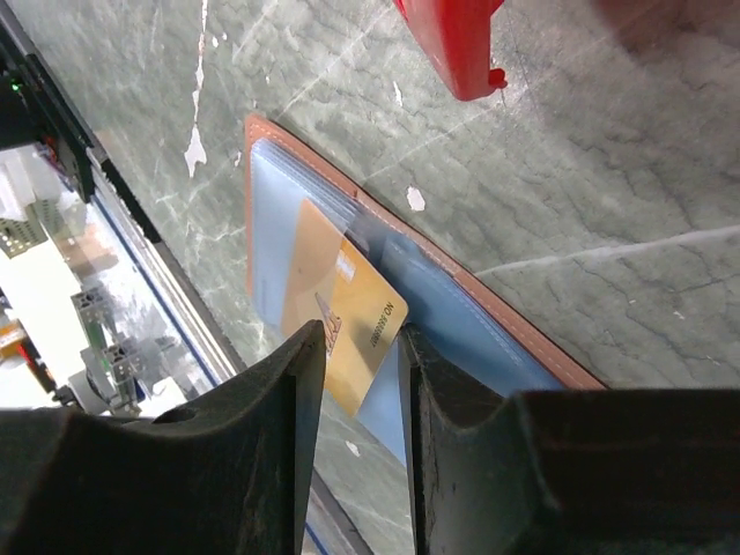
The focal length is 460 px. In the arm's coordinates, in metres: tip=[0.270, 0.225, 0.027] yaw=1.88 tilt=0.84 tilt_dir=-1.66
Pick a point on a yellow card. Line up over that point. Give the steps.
Yellow card: at (338, 289)
Going straight down, the gripper lands at: (375, 321)
Offset right in the image ≈ -0.019 m
Offset up in the image ≈ 0.003 m
Image right, in the arm's axes = (cos(yaw), sin(yaw)) = (cos(1.88), sin(1.88)) = (-0.304, 0.953)
Image up, in the arm's axes = (-sin(yaw), cos(yaw)) = (-0.953, -0.304)
Move = offset right * image right + offset up * image up = -0.019 * (-0.304, 0.953) + 0.003 * (-0.953, -0.304) = (0.003, -0.019) m
New position = tip + move = (0.270, 0.225) + (0.003, -0.019) = (0.273, 0.206) m
Length of the move = sqrt(0.003^2 + (-0.019)^2) = 0.019 m
Lined up before the move (within 0.02 m)? 0.019 < 0.02, so yes
